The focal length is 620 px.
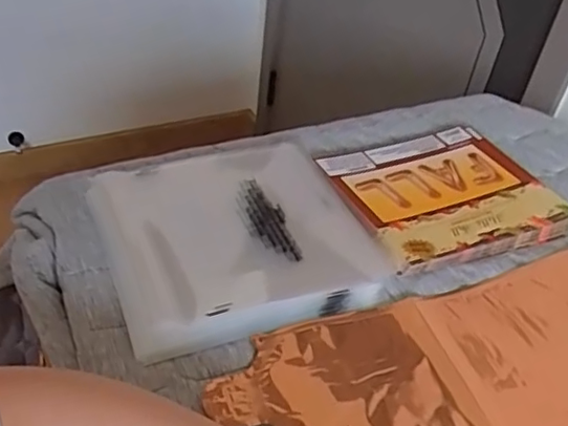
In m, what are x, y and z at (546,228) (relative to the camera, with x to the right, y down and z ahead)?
(0.242, 0.015, 0.595)

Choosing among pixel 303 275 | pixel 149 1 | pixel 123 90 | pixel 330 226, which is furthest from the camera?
pixel 123 90

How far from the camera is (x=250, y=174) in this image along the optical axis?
0.583 metres

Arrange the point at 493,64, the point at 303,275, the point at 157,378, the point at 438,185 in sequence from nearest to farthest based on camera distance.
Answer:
the point at 157,378
the point at 303,275
the point at 438,185
the point at 493,64

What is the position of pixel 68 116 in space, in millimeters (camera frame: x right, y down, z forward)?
(-584, -260, 1649)

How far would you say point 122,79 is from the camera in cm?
156.5

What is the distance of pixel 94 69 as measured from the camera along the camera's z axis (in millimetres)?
1482

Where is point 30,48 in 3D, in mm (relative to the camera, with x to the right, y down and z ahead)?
(-583, -378, 1404)

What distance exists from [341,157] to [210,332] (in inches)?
10.16

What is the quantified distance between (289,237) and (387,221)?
0.094 meters

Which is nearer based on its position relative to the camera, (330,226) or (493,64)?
(330,226)

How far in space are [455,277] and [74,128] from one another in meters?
1.399

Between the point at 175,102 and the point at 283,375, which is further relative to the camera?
the point at 175,102

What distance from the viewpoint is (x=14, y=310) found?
2.090 feet

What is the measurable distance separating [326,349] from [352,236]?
123mm

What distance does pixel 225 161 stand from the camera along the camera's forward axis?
598 millimetres

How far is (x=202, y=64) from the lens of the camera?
1634mm

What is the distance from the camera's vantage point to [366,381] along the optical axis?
17.57 inches

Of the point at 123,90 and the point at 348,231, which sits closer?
the point at 348,231

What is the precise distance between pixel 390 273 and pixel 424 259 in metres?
0.038

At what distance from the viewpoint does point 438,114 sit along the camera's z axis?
2.463ft

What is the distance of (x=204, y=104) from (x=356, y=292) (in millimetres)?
1387

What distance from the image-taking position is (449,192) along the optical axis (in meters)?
0.622
